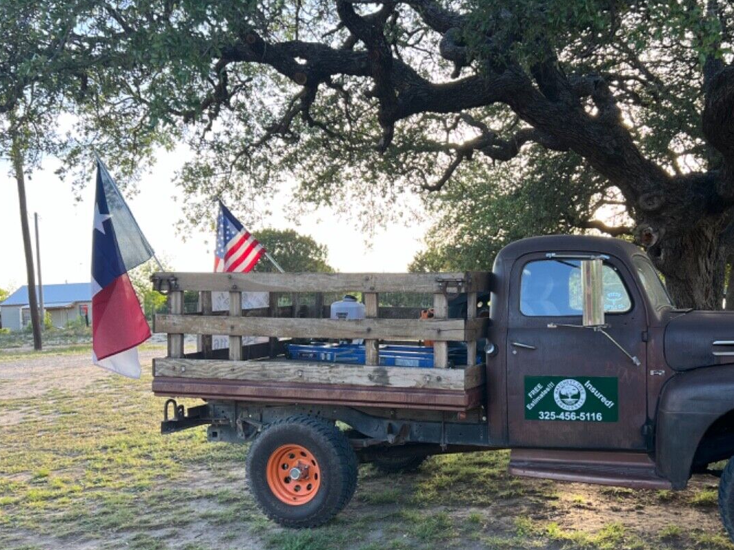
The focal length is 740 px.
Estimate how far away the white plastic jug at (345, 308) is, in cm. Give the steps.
Opposite edges: (329, 307), (365, 307)
Physical span ≈ 32.6 cm
Span in pixels = 365 - 329 = 36 px
Depth = focal length · physical span / span in pixels = 740 · 32.6 / 36 = 670.1 cm
